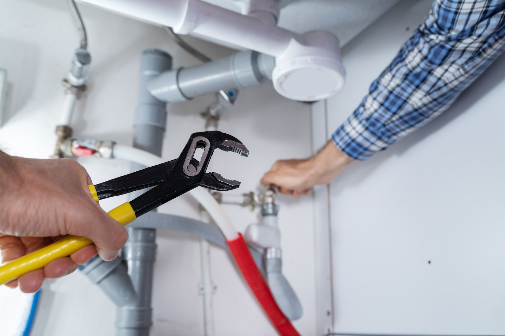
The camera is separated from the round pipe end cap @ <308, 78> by 61 cm.
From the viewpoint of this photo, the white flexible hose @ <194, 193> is 64 cm away.
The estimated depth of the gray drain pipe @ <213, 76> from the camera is 68 cm.
